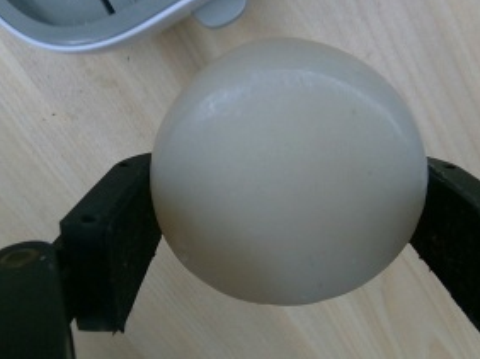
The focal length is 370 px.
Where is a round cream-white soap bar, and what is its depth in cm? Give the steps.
Location: (288, 177)
Opposite edges: (152, 171), (426, 171)
Span in the image = 426 - 152 = 274 px
Real span: about 6.1 cm
Distance from the camera = focal length * real span / span in the image = 370 * 6.1 / 274 = 8.2 cm
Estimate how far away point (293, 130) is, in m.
0.07
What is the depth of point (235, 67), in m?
0.07
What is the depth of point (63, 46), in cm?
11.3
